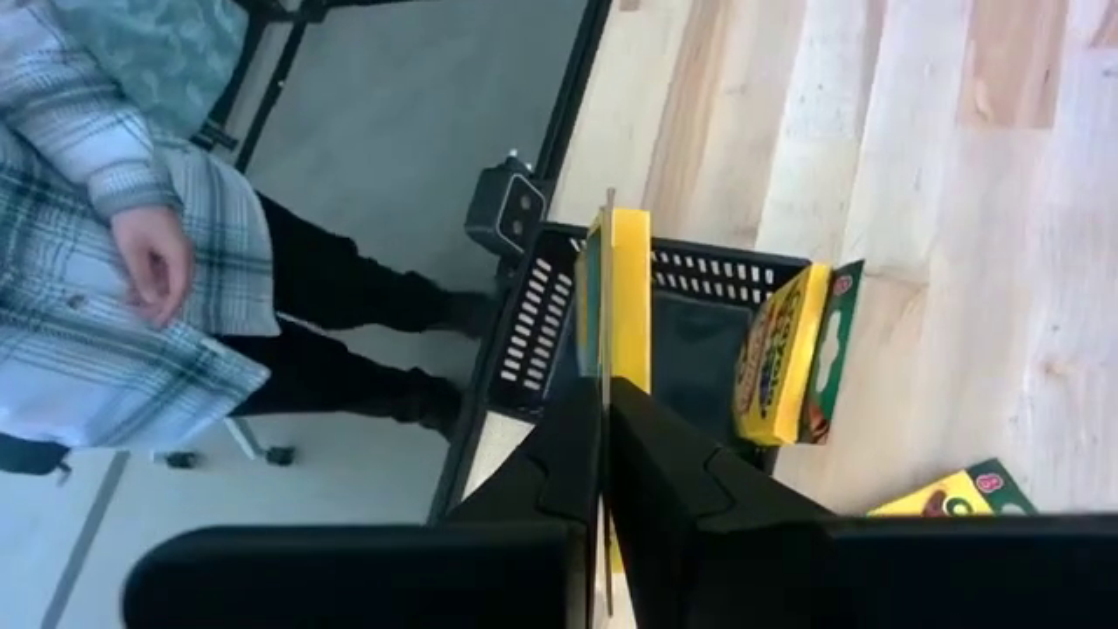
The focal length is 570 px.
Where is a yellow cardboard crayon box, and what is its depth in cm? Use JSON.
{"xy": [793, 348], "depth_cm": 22.0}
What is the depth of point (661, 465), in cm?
7.3
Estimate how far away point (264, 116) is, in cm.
192.4
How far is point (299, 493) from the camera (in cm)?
143.1
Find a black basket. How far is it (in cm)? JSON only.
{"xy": [711, 280], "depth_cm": 31.4}
